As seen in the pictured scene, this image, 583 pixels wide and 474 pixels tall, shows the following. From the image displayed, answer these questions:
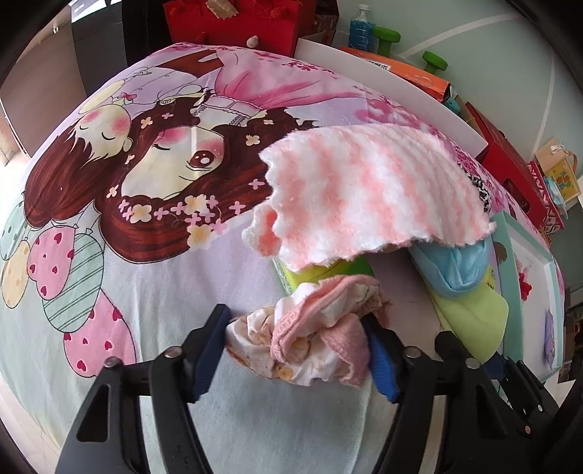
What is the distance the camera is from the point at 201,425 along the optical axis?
3.48 inches

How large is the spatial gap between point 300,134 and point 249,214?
6.3 cm

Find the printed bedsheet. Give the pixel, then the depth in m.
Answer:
[109, 255], 0.113 m

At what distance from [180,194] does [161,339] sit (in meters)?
0.095

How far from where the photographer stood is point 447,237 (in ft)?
0.309

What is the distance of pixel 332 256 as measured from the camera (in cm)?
8.2

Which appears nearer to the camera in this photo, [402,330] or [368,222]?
[368,222]

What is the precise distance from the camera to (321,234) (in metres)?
0.087

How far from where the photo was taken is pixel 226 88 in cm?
19.4

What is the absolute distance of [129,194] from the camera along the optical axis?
130mm

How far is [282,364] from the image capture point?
9.3 cm

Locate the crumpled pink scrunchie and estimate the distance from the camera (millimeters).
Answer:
(310, 339), 91 millimeters

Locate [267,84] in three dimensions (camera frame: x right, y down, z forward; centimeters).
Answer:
(-2.8, -19.9, 21.3)

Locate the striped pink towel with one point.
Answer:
(364, 193)

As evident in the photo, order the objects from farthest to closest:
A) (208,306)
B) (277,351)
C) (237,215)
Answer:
(237,215)
(208,306)
(277,351)

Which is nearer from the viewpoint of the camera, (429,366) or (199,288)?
(429,366)

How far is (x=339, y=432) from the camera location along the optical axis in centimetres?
9.9

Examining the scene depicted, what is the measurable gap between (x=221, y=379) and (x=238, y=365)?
0.013 metres

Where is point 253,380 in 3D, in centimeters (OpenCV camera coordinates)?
(-2.0, 6.9, 10.5)

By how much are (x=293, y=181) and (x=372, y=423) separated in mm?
147
